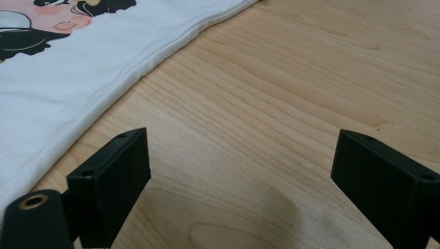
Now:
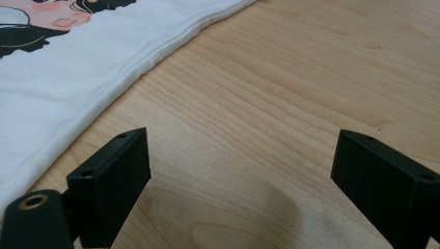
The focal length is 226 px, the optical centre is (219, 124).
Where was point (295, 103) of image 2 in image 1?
[294, 104]
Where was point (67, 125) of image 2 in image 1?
[68, 126]
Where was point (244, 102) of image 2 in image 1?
[243, 103]
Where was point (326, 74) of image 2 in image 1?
[325, 74]
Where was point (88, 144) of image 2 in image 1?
[88, 145]
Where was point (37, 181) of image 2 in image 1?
[38, 181]
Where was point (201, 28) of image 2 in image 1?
[201, 30]
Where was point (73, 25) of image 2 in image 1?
[74, 28]
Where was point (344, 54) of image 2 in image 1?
[342, 55]
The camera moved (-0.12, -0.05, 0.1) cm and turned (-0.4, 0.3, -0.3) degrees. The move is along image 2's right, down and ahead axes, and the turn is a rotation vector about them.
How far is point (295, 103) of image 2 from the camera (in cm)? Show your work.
Same point in image 1: (294, 104)
Lens distortion: small
With the camera's turn undone = (294, 104) rotated by (0.4, -0.3, 0.3) degrees = (293, 103)
Disparity in x = 293 - 295 = -2 px, too small to triangulate
Depth ≈ 15.3 cm
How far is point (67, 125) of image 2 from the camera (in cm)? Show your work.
Same point in image 1: (68, 126)
Lens distortion: small
With the camera's turn undone = (68, 126) rotated by (0.4, -0.3, 0.3) degrees = (66, 124)
Disparity in x = 66 - 67 = -1 px, too small to triangulate
Depth ≈ 11.4 cm
